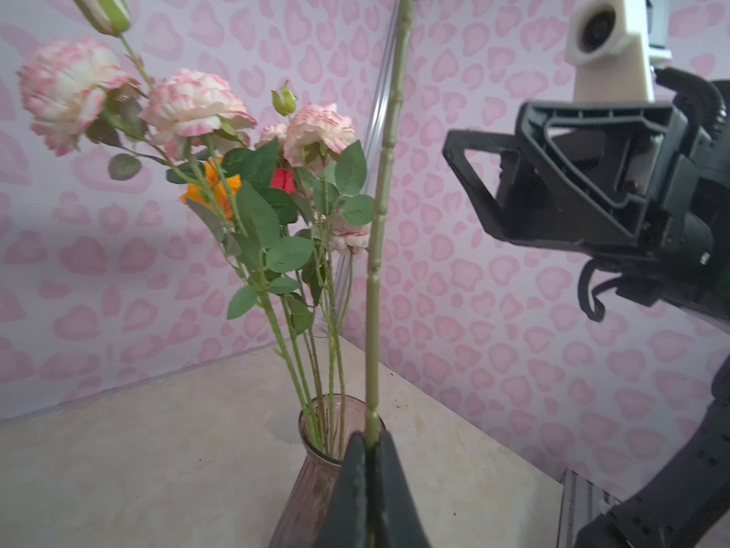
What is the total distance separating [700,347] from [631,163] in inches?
25.90

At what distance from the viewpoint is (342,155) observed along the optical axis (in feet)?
1.032

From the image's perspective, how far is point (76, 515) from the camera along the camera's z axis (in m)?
0.384

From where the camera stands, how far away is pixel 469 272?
0.795m

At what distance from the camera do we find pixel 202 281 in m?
0.670

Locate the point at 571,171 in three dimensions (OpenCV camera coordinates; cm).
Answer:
(9.7, -4.5, 14.2)

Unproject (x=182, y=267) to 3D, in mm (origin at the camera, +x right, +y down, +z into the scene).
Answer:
(-371, -13, 630)

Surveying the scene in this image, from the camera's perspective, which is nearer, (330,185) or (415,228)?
(330,185)

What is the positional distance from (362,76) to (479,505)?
37.41 inches

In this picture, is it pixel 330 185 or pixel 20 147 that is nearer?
pixel 330 185

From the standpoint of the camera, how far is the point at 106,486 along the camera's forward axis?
42.2cm

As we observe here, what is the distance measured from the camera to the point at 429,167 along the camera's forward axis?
0.837 meters

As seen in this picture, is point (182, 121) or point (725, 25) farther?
point (725, 25)

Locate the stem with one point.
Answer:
(381,213)

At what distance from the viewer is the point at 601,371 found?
0.646 meters

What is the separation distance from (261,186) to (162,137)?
74 mm

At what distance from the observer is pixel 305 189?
1.138 feet

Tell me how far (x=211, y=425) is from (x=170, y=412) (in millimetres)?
78
